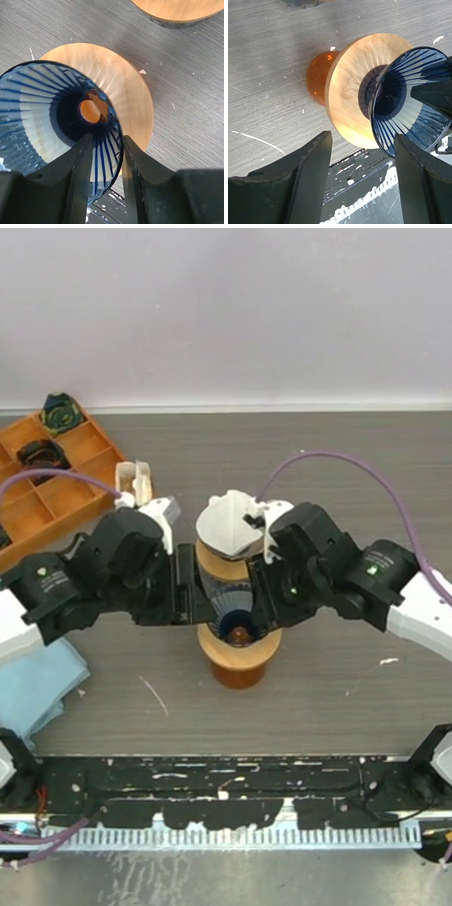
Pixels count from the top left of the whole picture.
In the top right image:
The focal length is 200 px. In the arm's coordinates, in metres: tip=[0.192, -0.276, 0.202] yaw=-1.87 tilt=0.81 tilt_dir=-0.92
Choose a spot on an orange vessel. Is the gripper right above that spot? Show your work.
Orange vessel: at (317, 79)
Going straight down, the gripper lands at: (335, 122)
Offset right in the picture: about 0.027 m (measured in the arm's xy plane; from this camera angle, the point appears left of the landing spot)
Offset up in the picture: about 0.030 m
Picture right, in the arm's axes = (cos(yaw), sin(yaw)) = (cos(-1.87), sin(-1.87)) = (-0.295, -0.956)
Picture up, in the arm's axes = (-sin(yaw), cos(yaw)) = (0.956, -0.295)
Move = offset right * picture right + offset up * picture up = 0.027 * (-0.295, -0.956) + 0.030 * (0.956, -0.295) = (0.021, -0.035) m
Target = tip + move = (0.192, -0.276) + (0.021, -0.035) = (0.213, -0.311) m
Distance to move = sqrt(0.021^2 + (-0.035)^2) = 0.041 m
Lined up (within 0.02 m)? 0.041 >= 0.02, so no
